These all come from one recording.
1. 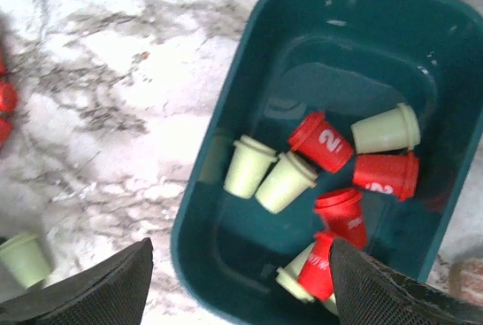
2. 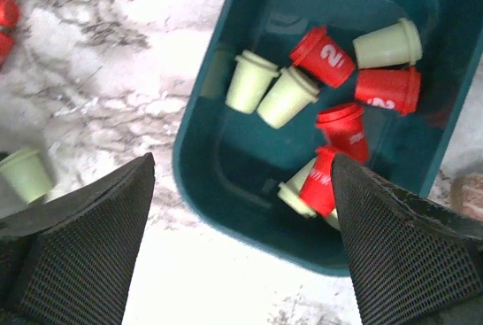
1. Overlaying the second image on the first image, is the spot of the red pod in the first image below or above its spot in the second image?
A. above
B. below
B
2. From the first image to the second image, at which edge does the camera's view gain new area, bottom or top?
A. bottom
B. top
A
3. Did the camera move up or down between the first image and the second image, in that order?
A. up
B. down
B
